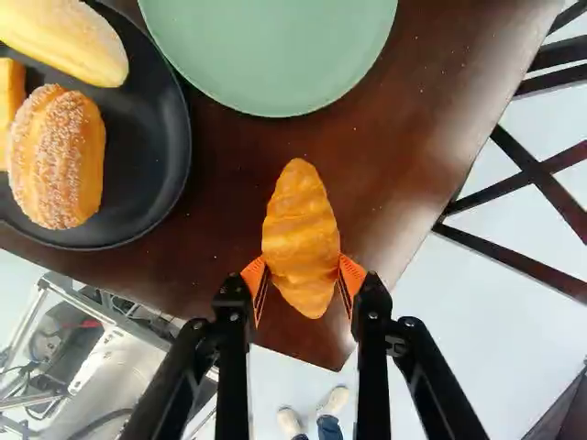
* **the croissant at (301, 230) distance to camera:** 15.9 centimetres
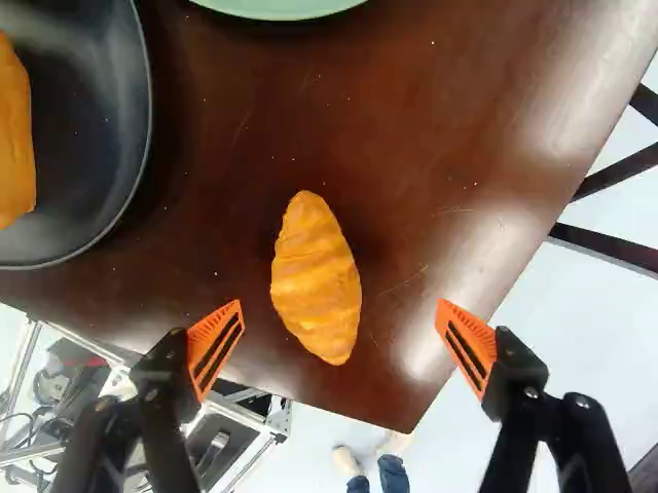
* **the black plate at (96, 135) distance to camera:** 17.0 centimetres
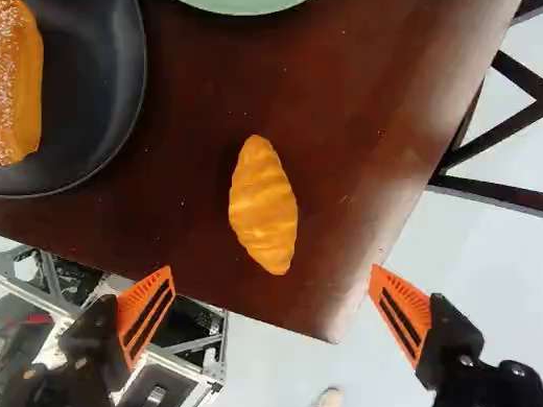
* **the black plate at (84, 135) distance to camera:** 24.2 centimetres
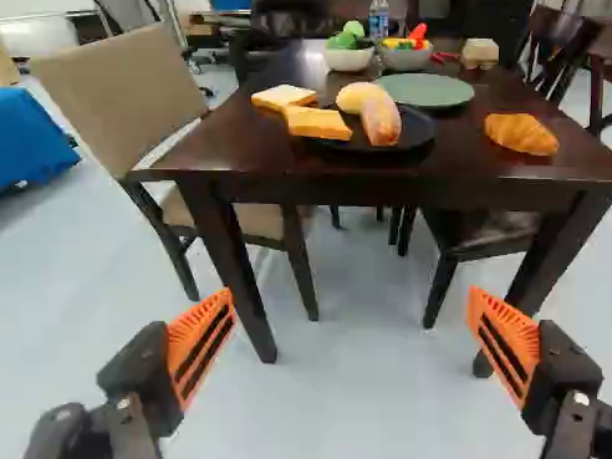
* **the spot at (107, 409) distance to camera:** 11.2 centimetres
